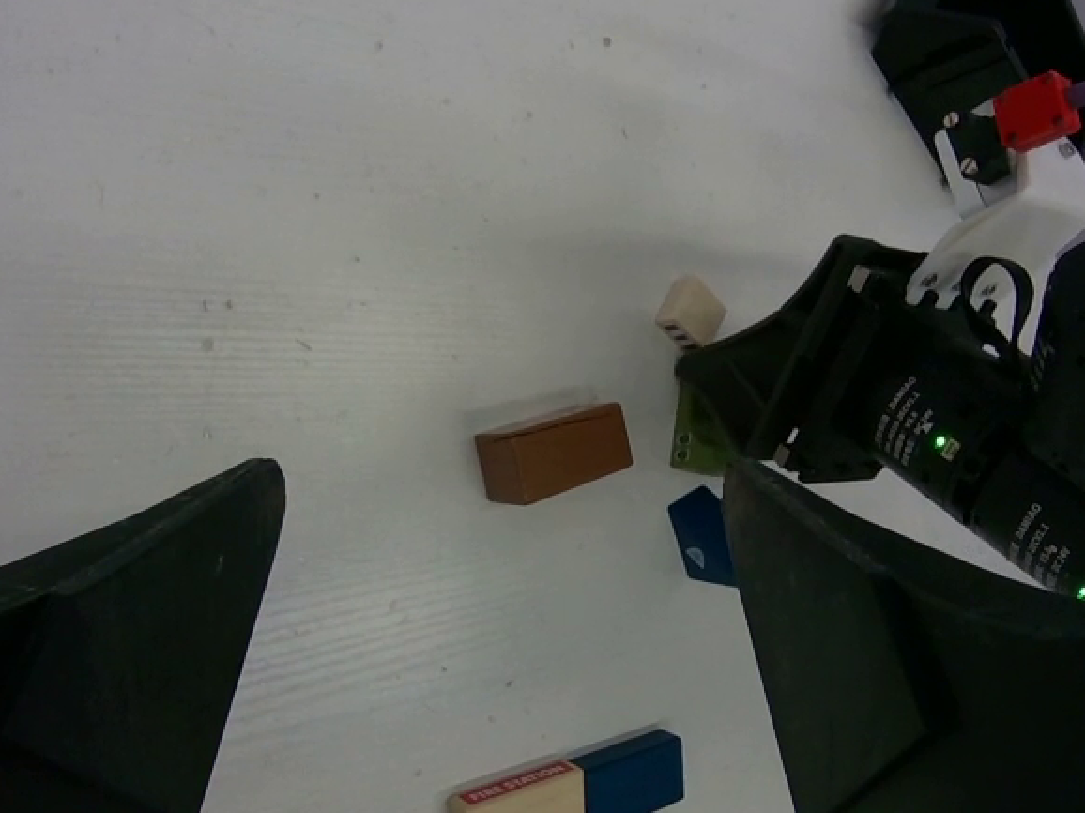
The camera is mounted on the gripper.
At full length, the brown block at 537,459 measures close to 6.5 cm.
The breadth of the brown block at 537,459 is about 3.1 cm.
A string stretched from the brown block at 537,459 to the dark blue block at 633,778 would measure 15.9 cm.
